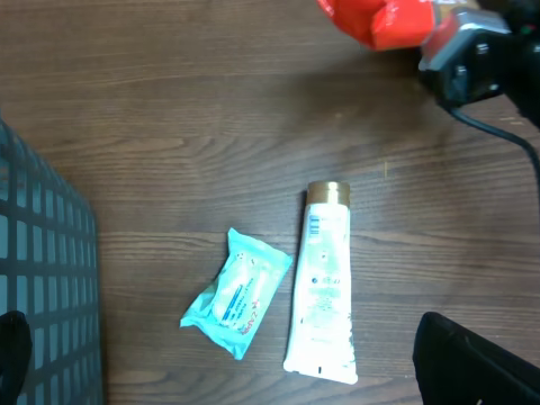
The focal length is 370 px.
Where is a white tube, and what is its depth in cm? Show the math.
Position in the image: (321, 350)
Edges: (320, 182), (320, 377)
Apparent size = 377 - 182 = 195 px
Actual size: about 21.1 cm
Distance from the camera = focal length * actual size / apparent size = 370 * 21.1 / 195 = 40.0 cm
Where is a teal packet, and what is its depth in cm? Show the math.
Position in the image: (226, 311)
Edges: (211, 339), (263, 242)
Apparent size = sqrt((263 - 211)^2 + (339 - 242)^2) = 110 px
Actual size: about 12.3 cm
Distance from the camera = focal length * actual size / apparent size = 370 * 12.3 / 110 = 41.4 cm
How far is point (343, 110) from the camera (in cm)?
46.9
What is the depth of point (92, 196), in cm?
46.9
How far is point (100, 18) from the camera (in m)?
0.52
